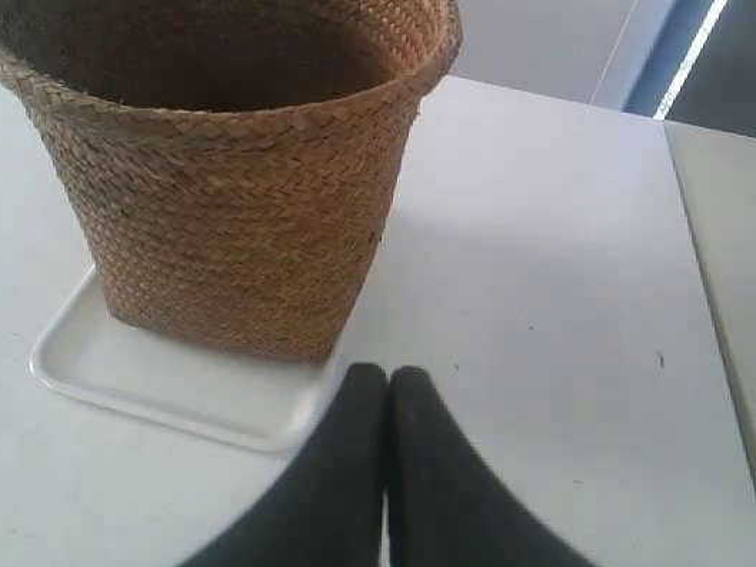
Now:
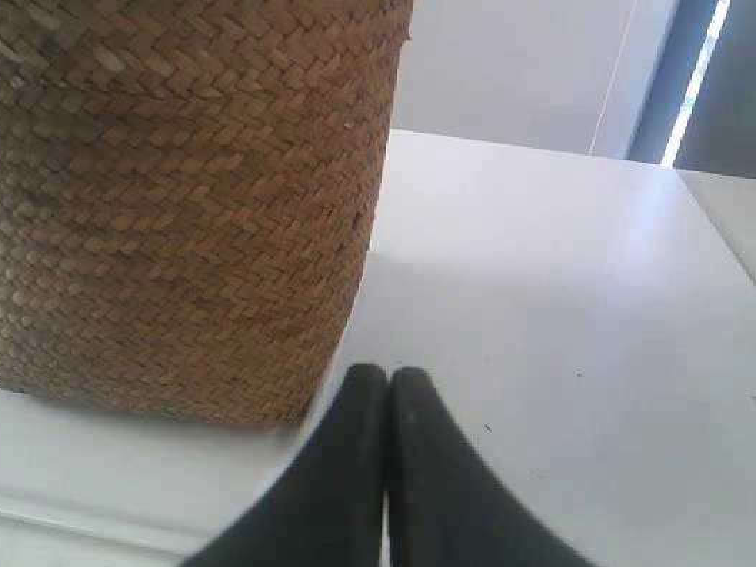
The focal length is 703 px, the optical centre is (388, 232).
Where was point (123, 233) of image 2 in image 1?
[216, 261]
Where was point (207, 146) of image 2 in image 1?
[273, 219]
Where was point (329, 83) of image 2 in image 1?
[355, 176]
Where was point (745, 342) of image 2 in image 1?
[668, 308]
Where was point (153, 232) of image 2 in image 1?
[235, 262]
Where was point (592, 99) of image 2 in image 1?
[613, 23]
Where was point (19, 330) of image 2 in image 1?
[142, 301]
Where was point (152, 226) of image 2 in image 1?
[235, 259]
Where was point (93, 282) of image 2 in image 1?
[195, 284]
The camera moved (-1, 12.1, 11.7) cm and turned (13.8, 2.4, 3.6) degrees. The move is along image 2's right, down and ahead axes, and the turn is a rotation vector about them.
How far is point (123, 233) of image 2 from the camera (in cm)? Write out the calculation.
Match in image 1: (216, 261)
Lens distortion: small
Without the rotation = (216, 261) rotated by (-13.8, -2.4, -3.6) degrees = (184, 450)
Shift in y = 450 − 233 = 217 px
Pixels from centre = 450 − 232 = 218 px
Depth = (focal length × move down − pixels from centre × move ahead) / shift = (703 × 12.1 − 218 × 11.7) / 217 = (8506.3 − 2550.6) / 217 = 5955.7 / 217 = 27.4 cm
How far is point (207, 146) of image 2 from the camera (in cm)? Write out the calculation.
Match in image 1: (273, 219)
Lens distortion: small
Without the rotation = (273, 219) rotated by (-13.8, -2.4, -3.6) degrees = (244, 400)
Shift in y = 400 − 146 = 254 px
Pixels from centre = 400 − 232 = 168 px
Depth = (focal length × move down − pixels from centre × move ahead) / shift = (703 × 12.1 − 168 × 11.7) / 254 = (8506.3 − 1965.6) / 254 = 6540.7 / 254 = 25.8 cm
